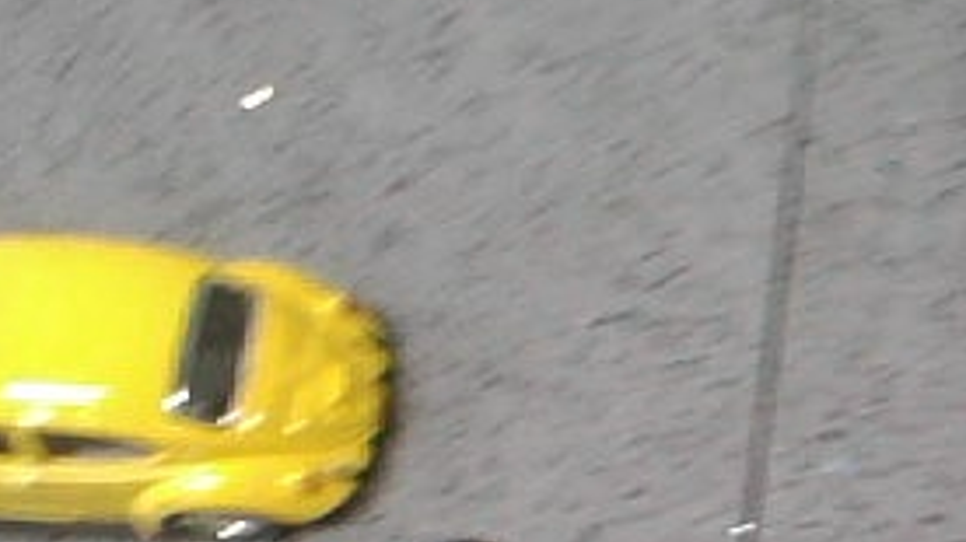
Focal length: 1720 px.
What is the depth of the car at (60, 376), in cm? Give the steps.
Physical size ≈ 4.8 cm
Edges: (55, 523), (65, 237)
Apparent size = √((65 − 55)² + (523 − 237)²) = 286 px
Depth = focal length × physical size ÷ apparent size = 1720 × 4.8 ÷ 286 = 28.9 cm
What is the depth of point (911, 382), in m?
0.309
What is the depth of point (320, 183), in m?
0.337
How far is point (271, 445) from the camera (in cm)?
28.5
